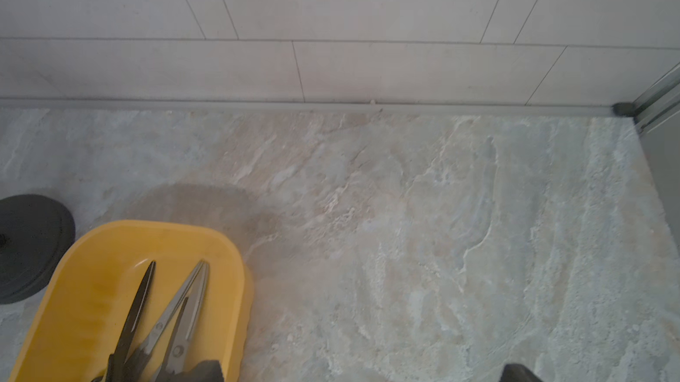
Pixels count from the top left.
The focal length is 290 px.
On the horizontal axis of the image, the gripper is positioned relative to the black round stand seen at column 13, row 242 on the right.
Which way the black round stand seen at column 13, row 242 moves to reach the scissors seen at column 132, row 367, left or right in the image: right.
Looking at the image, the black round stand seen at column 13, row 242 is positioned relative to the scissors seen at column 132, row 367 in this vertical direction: up.
